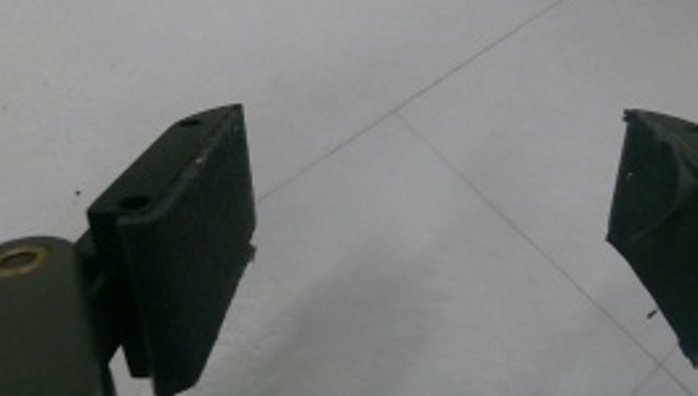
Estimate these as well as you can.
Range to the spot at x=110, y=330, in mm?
About 80 mm from the camera.
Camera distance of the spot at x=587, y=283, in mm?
That's 137 mm.
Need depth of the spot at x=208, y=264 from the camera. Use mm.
I'd say 95 mm.
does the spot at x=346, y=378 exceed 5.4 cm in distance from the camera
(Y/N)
Y
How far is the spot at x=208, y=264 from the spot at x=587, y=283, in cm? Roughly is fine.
About 9 cm.
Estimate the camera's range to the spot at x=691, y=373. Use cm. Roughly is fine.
Looks like 12 cm.
